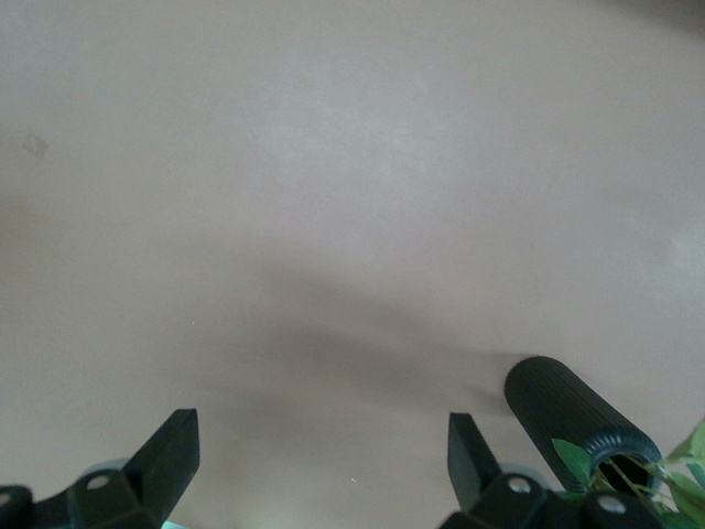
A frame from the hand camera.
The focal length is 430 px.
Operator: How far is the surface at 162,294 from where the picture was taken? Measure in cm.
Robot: 57.3 centimeters
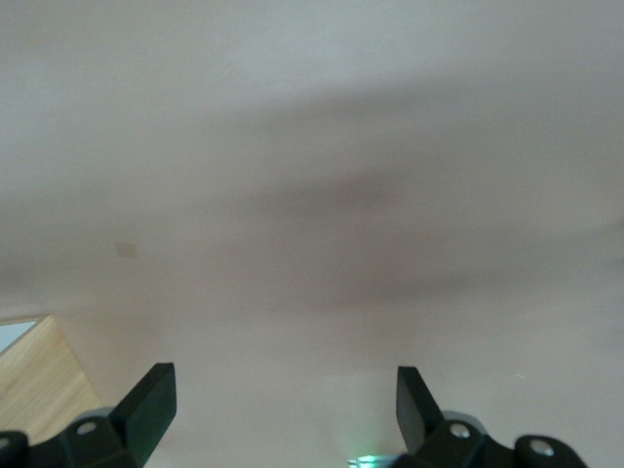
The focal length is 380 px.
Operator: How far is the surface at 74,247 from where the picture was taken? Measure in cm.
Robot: 52.8 centimeters
